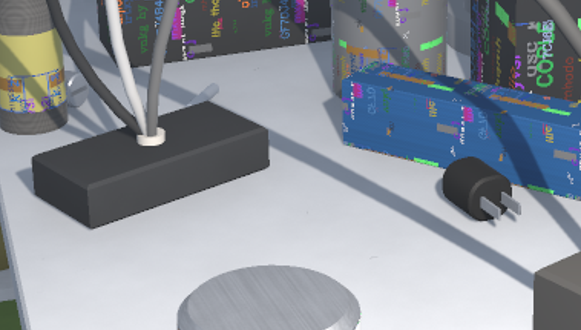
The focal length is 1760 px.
> From the camera, how far is the box near (495, 132)? Measure in inches. No need to be exact. Digits only.
39
> How much is the distance from the spot at pixel (459, 272) to the box near (495, 132)? Measure in inches. No need to be exact. Digits only.
5
> I need the actual distance from the spot at pixel (264, 321) to the spot at pixel (39, 155), not the on-screen one. Measure in inches. No need to be exact. Digits only.
16
> What distance separates the spot at pixel (54, 201) from the camera? Measure in inches. No need to be exact. Digits only.
39
> How far back from the lens is the spot at pixel (39, 155)? Measure in inches. No need to be exact. Digits only.
39
> Give me the range from the camera to the spot at pixel (459, 272). Measure in inches. No need to be exact. Digits only.
36
